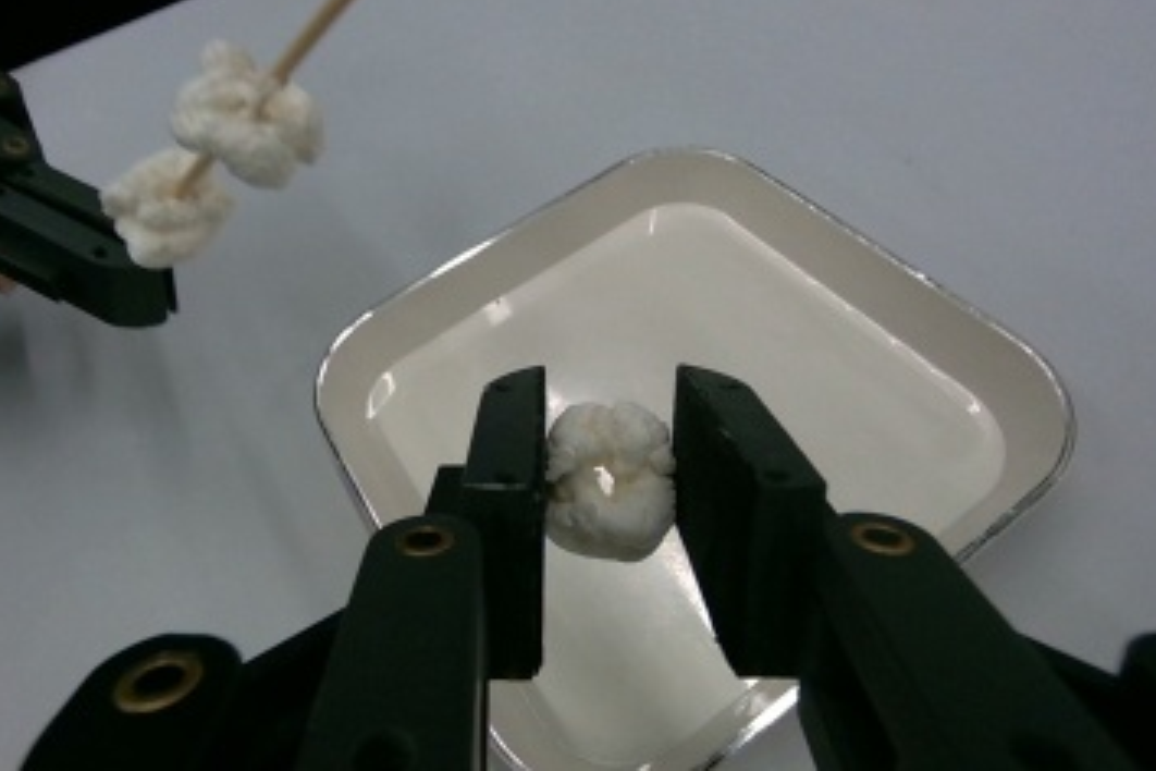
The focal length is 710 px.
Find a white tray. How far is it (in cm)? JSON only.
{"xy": [680, 266], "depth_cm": 22.4}
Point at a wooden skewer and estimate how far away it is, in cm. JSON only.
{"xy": [194, 171], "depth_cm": 14.2}
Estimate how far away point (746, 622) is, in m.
0.075
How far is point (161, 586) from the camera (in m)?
0.191
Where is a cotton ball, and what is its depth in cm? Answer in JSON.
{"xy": [612, 508], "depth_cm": 8.7}
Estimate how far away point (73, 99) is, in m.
0.379
